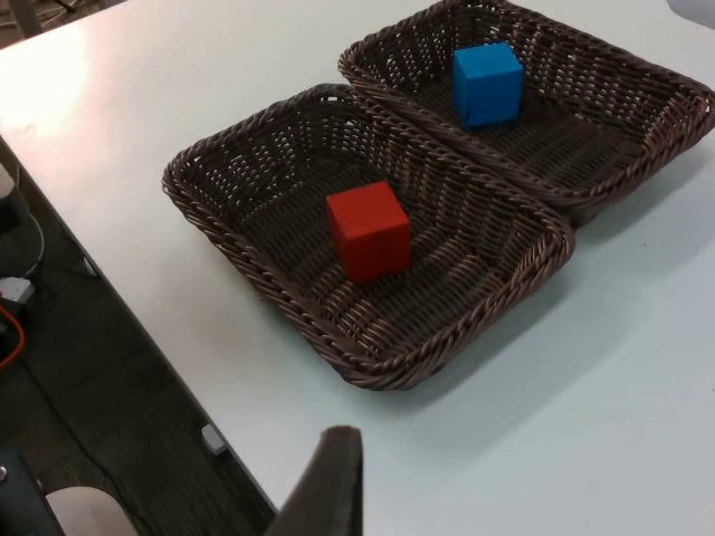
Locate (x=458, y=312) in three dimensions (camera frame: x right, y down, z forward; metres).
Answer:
(0.073, 0.018, 0.486)

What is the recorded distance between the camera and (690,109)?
54.8 cm

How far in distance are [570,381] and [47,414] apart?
117.0 centimetres

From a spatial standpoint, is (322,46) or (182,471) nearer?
(322,46)

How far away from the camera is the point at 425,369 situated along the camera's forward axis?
1.327 feet

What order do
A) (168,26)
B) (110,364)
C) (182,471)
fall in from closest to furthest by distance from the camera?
1. (168,26)
2. (182,471)
3. (110,364)

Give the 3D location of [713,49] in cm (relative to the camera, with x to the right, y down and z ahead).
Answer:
(36.8, -24.5, 70.8)

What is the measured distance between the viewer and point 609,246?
1.747 feet

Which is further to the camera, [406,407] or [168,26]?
[168,26]

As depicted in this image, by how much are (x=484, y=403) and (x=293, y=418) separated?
12.6 centimetres

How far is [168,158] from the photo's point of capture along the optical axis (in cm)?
65.2

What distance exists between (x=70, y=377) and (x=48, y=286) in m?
0.286

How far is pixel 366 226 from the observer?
1.576 feet

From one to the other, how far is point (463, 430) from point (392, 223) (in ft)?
0.492

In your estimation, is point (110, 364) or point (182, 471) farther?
point (110, 364)

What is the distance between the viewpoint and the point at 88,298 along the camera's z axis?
1.536 m

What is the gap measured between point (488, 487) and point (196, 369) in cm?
21.5

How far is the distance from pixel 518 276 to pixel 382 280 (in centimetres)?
11.5

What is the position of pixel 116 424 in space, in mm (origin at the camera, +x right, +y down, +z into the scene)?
(-456, 263, 1308)

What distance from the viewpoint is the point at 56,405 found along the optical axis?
1349mm

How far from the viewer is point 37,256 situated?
1632mm

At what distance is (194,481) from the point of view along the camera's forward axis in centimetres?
121.5

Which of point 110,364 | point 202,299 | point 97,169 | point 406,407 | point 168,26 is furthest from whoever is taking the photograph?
point 110,364
